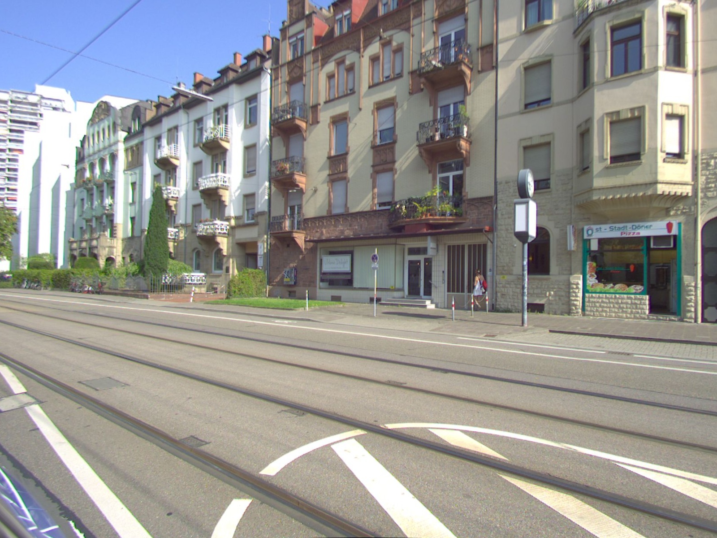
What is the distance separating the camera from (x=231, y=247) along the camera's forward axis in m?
33.3

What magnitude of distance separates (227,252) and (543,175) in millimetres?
23008

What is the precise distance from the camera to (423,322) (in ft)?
54.1

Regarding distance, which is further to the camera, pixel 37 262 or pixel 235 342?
pixel 37 262

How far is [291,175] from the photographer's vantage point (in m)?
27.9

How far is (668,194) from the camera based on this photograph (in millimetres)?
15046

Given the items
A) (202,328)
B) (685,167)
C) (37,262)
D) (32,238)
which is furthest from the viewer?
(32,238)

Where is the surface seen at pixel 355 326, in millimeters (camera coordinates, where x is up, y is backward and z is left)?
(-2032, -16234, 108)

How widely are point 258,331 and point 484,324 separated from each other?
7.77 m

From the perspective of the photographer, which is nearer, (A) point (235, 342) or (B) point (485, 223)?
(A) point (235, 342)

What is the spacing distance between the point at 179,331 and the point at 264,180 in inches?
786

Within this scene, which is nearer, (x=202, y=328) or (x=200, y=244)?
(x=202, y=328)

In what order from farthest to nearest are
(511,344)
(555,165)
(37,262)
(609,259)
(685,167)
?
(37,262) → (609,259) → (555,165) → (685,167) → (511,344)

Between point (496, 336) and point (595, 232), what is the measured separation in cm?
698

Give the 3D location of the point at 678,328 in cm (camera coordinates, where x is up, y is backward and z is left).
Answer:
(-180, -1366, -992)

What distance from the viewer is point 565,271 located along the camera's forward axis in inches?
704

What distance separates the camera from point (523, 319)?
54.9 ft

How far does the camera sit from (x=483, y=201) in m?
20.3

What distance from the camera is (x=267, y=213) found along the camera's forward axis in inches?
1215

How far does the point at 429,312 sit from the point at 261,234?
15189mm

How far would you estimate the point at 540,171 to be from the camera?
61.8 ft

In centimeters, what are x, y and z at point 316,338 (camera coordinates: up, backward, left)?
(-177, -1179, 111)

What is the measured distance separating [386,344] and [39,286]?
46123mm
